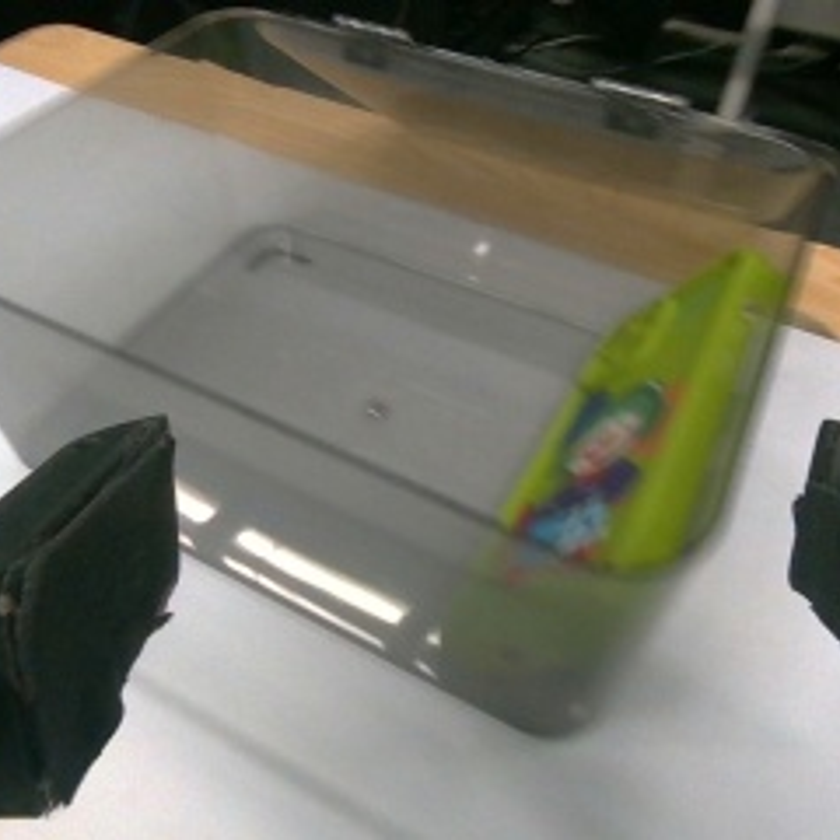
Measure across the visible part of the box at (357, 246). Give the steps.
True size ~ 19.6 cm
Opposite edges: (197, 558), (455, 57)
Size in the image = sqrt((455 - 197)**2 + (558 - 57)**2) = 564 px
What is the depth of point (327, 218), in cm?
35.6
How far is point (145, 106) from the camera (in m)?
0.276
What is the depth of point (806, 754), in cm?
21.0
